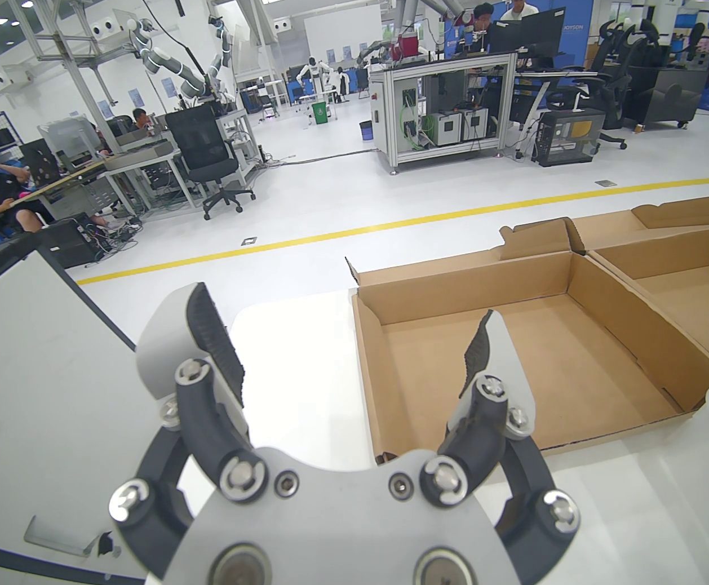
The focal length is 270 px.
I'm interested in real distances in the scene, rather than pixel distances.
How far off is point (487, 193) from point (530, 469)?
2.622 m

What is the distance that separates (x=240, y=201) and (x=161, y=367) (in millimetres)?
3436

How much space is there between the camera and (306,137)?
15.459ft

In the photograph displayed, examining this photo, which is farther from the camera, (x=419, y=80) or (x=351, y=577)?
(x=419, y=80)

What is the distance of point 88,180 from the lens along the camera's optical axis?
2880 millimetres

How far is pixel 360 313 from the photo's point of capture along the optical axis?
344mm

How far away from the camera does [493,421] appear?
0.072 m

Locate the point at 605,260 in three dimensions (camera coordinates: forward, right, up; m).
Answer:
(0.347, 0.327, 0.042)

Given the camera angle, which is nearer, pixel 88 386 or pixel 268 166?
pixel 88 386

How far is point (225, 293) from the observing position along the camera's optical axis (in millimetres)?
1780

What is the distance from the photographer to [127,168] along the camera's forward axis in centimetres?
276.3

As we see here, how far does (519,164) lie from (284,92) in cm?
563.4

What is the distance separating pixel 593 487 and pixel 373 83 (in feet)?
11.321

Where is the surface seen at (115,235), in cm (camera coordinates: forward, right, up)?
(291.1, -278.4, 67.0)

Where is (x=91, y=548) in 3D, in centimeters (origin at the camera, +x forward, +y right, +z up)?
(34.7, -41.6, -40.6)

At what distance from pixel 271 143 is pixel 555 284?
212.61 inches

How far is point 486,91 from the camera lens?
2.824 m

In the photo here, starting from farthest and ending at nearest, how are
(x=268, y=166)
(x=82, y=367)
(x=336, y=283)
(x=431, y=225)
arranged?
(x=268, y=166) → (x=431, y=225) → (x=336, y=283) → (x=82, y=367)

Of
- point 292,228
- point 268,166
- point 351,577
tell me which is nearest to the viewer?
point 351,577

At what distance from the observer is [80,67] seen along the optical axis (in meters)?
2.984

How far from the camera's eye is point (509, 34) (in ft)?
8.030

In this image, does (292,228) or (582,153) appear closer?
(292,228)

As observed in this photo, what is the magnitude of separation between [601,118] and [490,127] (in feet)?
3.266
